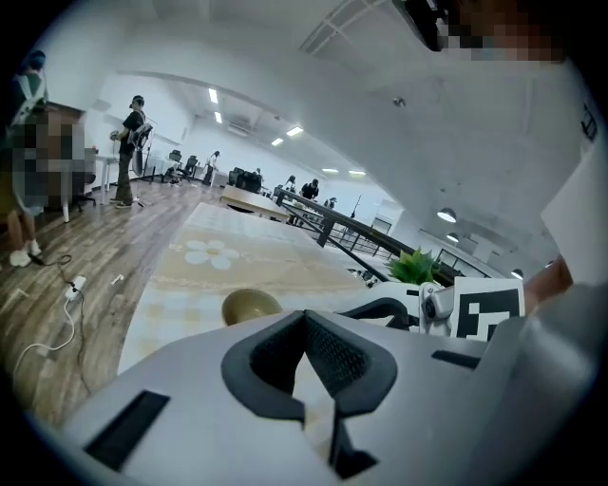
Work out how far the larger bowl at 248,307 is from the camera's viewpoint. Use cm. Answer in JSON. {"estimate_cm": 29}
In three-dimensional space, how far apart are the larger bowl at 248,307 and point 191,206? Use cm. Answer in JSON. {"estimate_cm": 363}
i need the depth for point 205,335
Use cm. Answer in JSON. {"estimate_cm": 6}
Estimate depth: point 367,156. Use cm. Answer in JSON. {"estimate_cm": 272}
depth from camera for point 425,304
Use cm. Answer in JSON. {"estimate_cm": 11}
